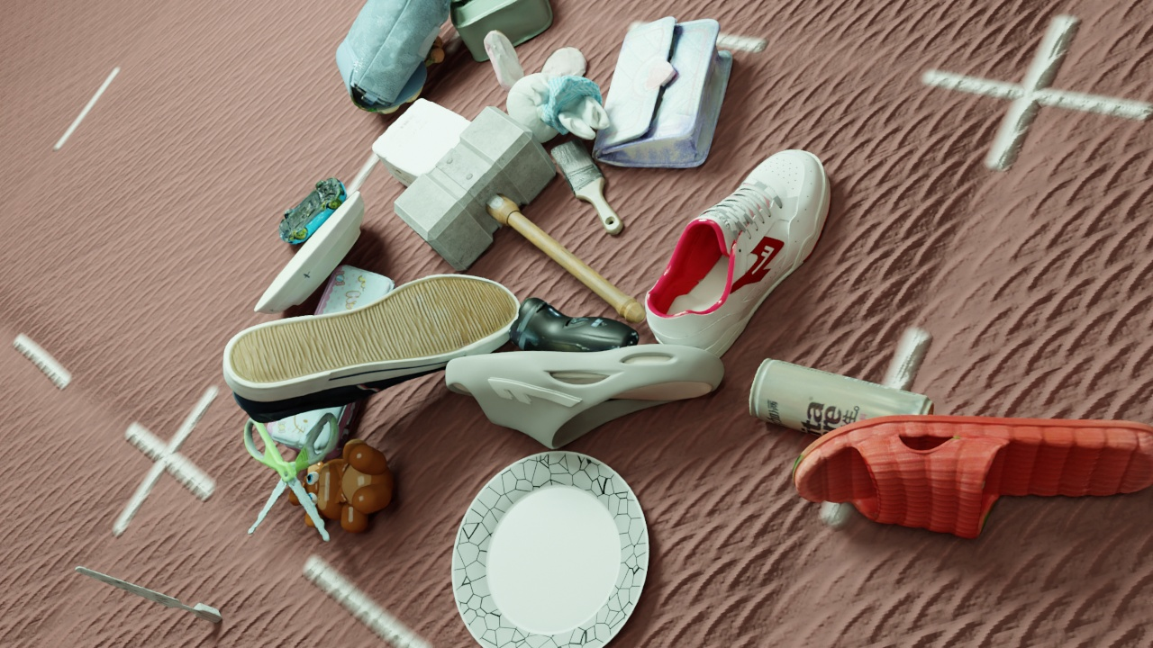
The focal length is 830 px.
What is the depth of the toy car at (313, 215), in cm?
105.5
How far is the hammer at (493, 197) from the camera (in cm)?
85.7
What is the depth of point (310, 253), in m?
0.949
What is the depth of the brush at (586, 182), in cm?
90.9
